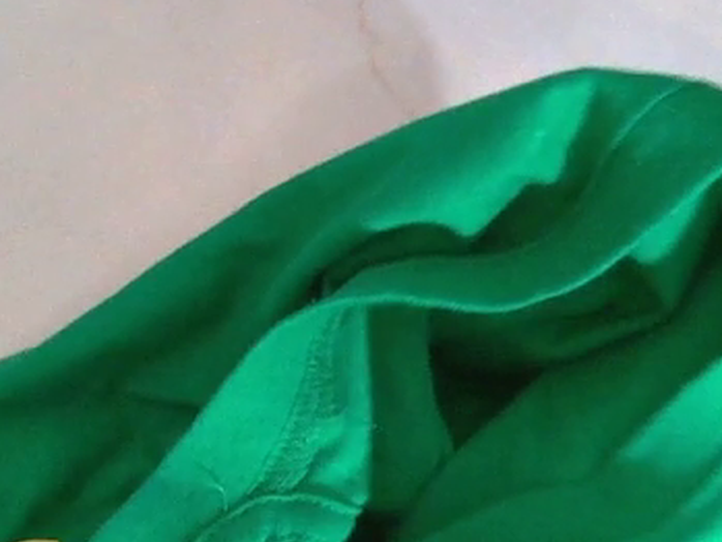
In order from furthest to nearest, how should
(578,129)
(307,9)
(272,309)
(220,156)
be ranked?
1. (307,9)
2. (220,156)
3. (272,309)
4. (578,129)

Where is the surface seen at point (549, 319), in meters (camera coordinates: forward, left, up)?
(0.209, -0.049, -0.013)

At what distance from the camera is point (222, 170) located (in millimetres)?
342

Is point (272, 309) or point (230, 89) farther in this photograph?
point (230, 89)

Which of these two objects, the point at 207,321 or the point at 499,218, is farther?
the point at 207,321

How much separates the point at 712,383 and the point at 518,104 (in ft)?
0.25

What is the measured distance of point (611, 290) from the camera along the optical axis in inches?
7.85

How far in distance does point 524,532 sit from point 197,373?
11.5 cm

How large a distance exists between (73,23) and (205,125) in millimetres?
84

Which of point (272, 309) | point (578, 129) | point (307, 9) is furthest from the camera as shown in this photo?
point (307, 9)

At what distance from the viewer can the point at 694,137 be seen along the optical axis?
15.6 cm

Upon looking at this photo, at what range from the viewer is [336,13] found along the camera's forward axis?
0.42 meters

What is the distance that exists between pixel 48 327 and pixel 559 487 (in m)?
0.19

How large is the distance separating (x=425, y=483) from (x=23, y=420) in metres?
0.12

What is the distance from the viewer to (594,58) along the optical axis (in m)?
0.43

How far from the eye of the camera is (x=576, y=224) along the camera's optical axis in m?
0.17

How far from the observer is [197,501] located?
7.03 inches

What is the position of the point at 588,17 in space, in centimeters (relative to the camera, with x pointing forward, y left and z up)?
(45.6, -12.9, 14.3)

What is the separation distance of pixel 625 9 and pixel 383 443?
359 mm

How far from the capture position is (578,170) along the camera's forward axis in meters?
0.17

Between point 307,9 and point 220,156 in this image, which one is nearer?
point 220,156

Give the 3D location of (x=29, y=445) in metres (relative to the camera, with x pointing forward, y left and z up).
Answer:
(0.238, 0.096, -0.051)

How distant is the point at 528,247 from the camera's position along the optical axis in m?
0.18
